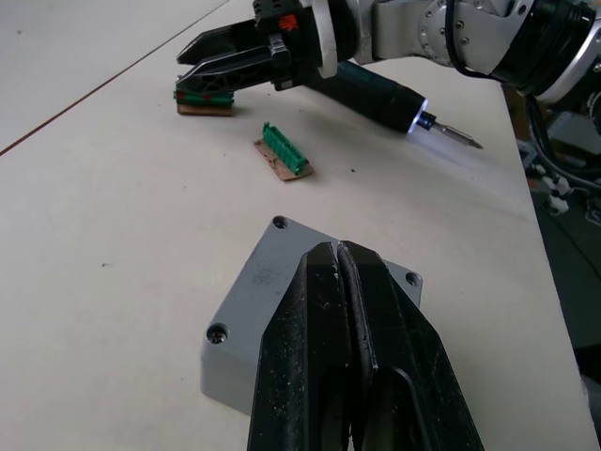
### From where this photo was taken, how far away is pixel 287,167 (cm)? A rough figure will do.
Somewhere near 28 cm.

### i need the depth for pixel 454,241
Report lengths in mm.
The depth is 276 mm.

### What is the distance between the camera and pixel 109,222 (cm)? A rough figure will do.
Maybe 22 cm.

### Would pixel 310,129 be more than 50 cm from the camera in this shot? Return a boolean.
False

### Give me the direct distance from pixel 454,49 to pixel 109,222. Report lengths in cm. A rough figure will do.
Best guess: 25 cm.

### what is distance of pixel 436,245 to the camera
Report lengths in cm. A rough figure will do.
It's about 27 cm away.

